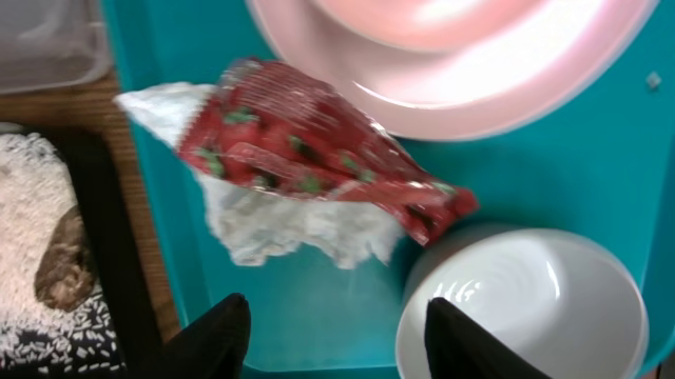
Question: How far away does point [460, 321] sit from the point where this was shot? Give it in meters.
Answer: Point [460, 321] sits about 0.076 meters away.

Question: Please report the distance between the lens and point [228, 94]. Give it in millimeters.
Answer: Roughly 145 millimeters.

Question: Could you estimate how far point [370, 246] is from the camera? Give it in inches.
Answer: Depth: 7.5 inches.

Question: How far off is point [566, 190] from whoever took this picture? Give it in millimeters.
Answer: It's roughly 195 millimeters from the lens.

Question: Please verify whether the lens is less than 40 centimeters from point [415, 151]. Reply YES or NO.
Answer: YES

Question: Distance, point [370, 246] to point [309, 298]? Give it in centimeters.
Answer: About 6.0 centimeters.

